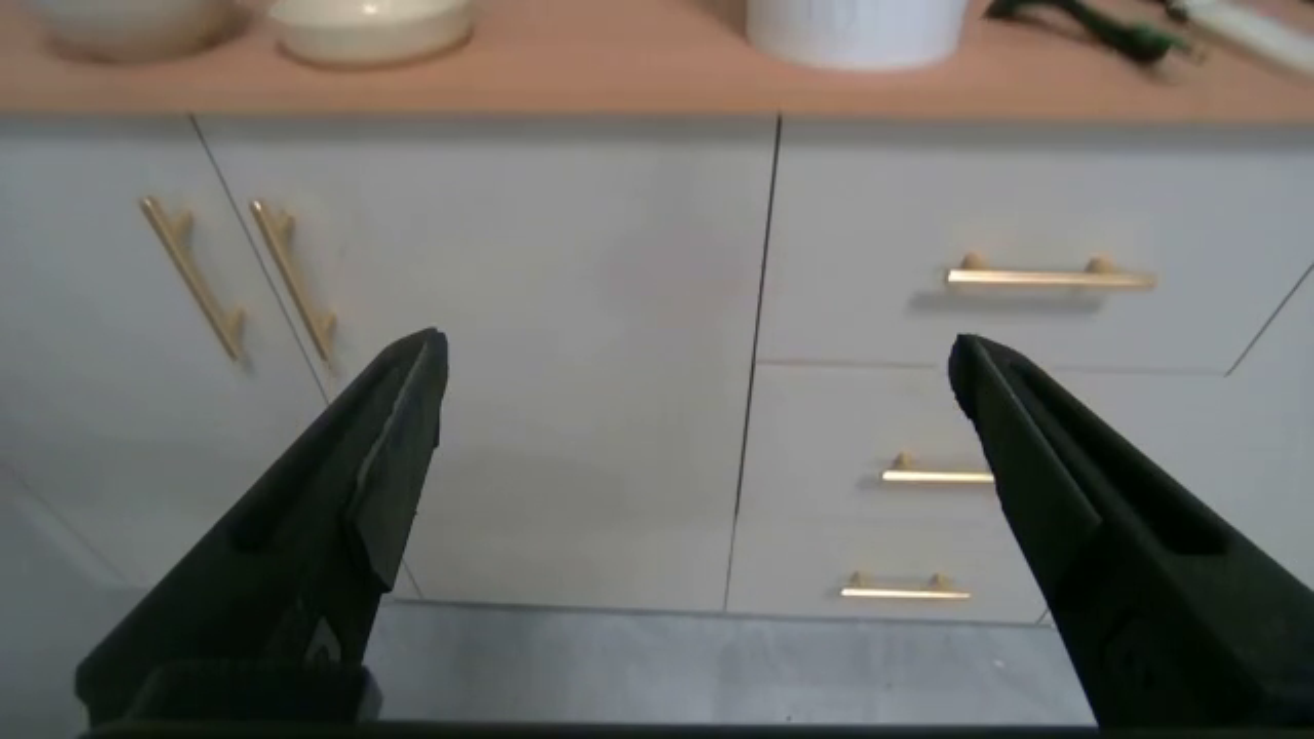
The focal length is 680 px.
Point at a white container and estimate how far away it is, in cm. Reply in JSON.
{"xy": [836, 33], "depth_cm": 40.0}
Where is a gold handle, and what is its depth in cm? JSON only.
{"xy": [171, 226], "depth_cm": 48.0}
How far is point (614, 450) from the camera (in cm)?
65.8
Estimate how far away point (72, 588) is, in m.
0.832
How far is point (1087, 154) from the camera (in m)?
0.430
